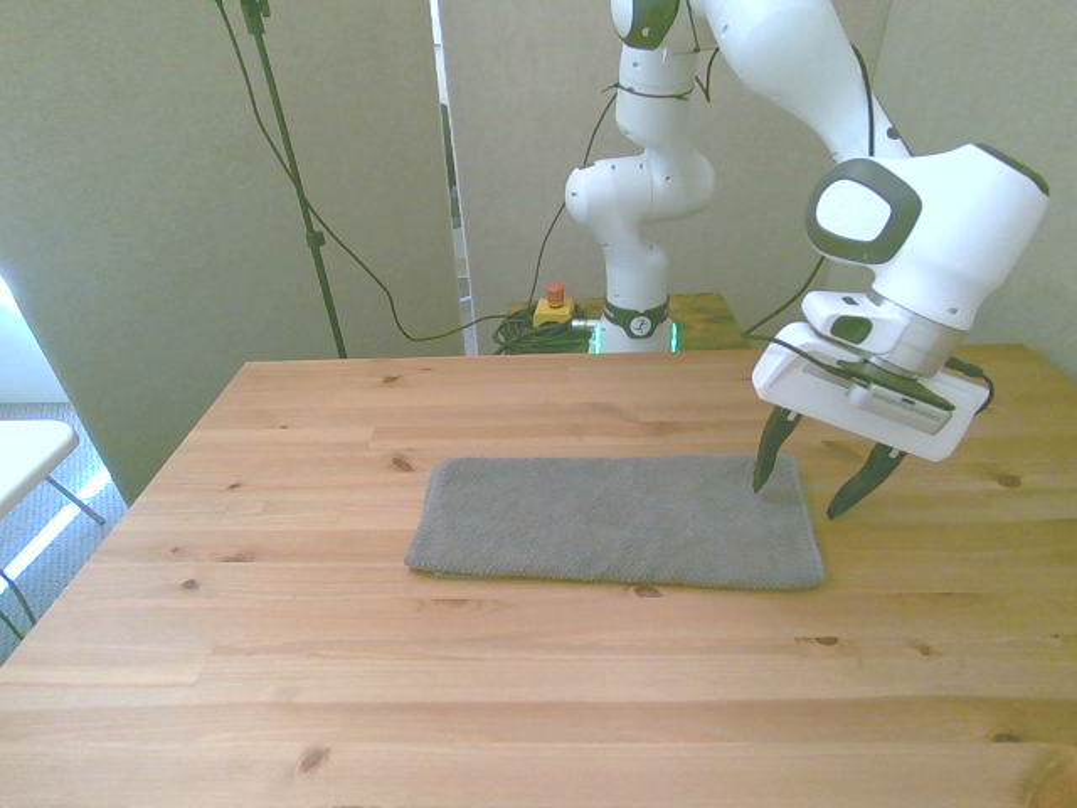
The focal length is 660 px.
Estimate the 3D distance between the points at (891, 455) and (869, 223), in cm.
22.1
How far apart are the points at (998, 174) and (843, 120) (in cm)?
22.8
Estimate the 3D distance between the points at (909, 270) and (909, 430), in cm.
15.3
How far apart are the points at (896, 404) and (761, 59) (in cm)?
36.4
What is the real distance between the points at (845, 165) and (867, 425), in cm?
23.3
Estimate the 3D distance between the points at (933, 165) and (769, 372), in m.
0.209
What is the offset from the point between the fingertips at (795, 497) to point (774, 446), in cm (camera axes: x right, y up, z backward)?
-3.3, 5.4, 3.4
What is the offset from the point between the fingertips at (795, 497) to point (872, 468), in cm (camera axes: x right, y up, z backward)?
6.0, 3.3, 3.6
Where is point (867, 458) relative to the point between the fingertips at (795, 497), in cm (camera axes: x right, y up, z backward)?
5.9, 4.2, 3.0
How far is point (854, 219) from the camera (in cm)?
56.2
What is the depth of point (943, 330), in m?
0.538
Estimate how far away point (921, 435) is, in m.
0.606
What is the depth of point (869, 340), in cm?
55.7
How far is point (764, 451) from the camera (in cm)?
64.6
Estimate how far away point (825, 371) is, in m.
0.594
